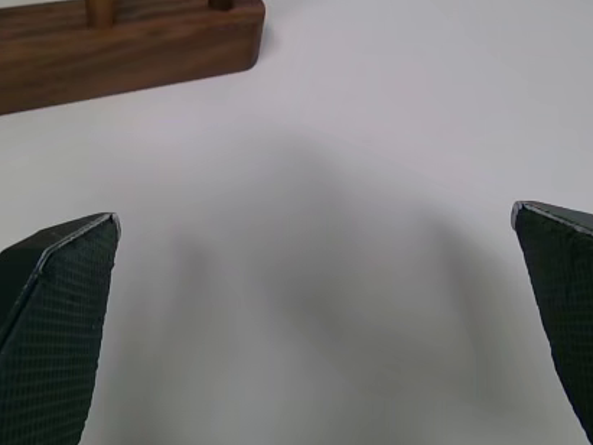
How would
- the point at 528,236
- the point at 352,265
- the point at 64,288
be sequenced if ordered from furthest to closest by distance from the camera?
1. the point at 352,265
2. the point at 528,236
3. the point at 64,288

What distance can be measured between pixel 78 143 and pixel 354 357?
99 millimetres

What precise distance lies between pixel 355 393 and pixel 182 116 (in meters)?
0.10

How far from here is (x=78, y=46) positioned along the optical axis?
15.7cm

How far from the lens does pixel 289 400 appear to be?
122 millimetres

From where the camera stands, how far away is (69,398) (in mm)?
76

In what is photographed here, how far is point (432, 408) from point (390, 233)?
48 mm

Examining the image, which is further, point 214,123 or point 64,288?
point 214,123

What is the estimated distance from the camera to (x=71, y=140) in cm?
16.3

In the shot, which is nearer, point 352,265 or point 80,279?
point 80,279

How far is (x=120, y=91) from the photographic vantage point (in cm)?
17.4

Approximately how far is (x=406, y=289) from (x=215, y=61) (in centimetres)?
9.5

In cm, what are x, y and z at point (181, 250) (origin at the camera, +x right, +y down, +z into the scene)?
(-2.9, 0.7, 14.2)

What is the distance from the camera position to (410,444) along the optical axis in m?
0.12

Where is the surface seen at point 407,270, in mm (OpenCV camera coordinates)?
(28, 12, 146)

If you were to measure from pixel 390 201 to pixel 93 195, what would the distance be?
8.2 cm

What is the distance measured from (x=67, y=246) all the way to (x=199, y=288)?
5.9 cm

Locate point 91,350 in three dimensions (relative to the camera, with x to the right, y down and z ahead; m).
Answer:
(-0.031, 0.020, 0.086)

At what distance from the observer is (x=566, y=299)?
0.287 feet

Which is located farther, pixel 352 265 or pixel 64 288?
pixel 352 265

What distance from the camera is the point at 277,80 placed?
0.19 m

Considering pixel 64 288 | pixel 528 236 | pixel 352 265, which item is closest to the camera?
pixel 64 288

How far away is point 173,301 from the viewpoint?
5.21 inches
